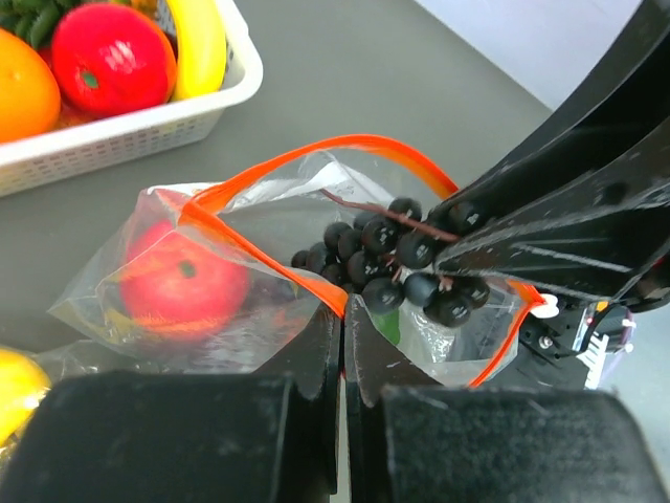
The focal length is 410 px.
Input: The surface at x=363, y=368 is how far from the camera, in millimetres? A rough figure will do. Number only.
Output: 82
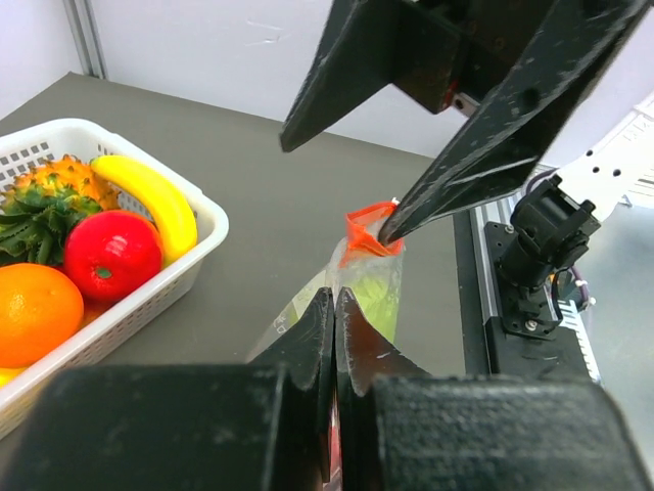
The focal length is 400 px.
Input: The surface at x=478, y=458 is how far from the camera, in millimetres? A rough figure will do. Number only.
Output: 30
